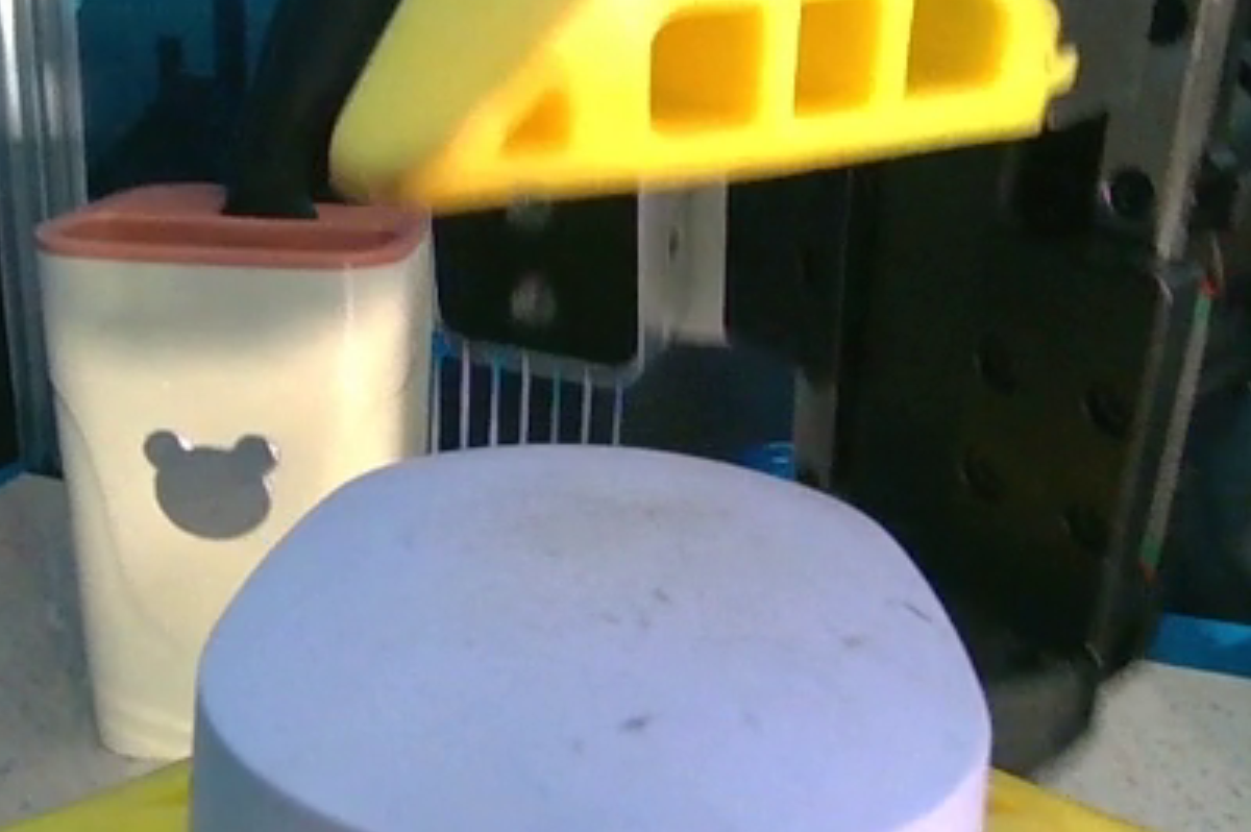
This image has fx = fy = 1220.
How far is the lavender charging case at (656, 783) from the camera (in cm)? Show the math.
Physical size ≈ 3.5 cm
Edge pixels: (192, 783), (986, 783)
Size in pixels = 986 - 192 = 794 px
Depth = focal length * physical size / size in pixels = 1220 * 3.5 / 794 = 5.4 cm
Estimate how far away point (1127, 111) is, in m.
0.135
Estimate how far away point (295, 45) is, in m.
0.445
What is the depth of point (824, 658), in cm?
6.1
